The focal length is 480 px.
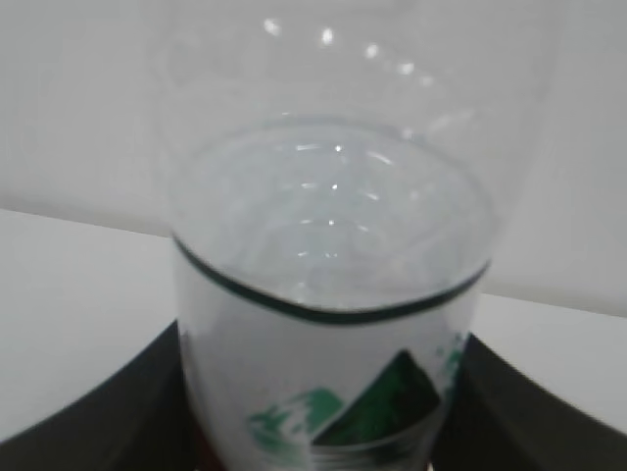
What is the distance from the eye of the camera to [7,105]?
1.132 feet

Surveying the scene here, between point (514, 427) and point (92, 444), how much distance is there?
5.7cm

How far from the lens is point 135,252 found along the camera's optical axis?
0.350 meters

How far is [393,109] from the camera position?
301mm

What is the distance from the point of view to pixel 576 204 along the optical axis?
0.302m

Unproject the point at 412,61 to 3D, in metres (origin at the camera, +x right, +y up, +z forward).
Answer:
(0.057, 0.091, 0.282)

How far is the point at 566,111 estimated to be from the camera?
0.905 ft

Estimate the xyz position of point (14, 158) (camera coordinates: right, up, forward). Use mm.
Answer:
(-229, 45, 369)

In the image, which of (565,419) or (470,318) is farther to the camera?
(470,318)

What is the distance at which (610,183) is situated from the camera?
29.2 centimetres

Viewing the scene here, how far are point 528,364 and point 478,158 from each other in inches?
4.97

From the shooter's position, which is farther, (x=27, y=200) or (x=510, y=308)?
(x=27, y=200)

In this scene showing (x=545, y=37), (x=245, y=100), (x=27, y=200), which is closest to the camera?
(x=545, y=37)

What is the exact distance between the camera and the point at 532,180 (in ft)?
0.984

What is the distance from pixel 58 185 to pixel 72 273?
0.280ft

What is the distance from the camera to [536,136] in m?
0.286

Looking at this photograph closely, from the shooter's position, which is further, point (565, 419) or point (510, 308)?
point (510, 308)

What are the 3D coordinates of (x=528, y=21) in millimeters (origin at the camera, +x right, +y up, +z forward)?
(113, 104, 258)

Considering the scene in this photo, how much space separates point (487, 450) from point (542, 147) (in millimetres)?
253

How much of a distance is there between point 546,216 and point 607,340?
0.085 metres

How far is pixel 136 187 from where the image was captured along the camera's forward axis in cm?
36.1

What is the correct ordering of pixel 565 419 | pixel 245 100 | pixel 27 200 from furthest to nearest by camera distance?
pixel 27 200
pixel 245 100
pixel 565 419

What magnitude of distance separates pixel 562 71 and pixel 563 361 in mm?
167
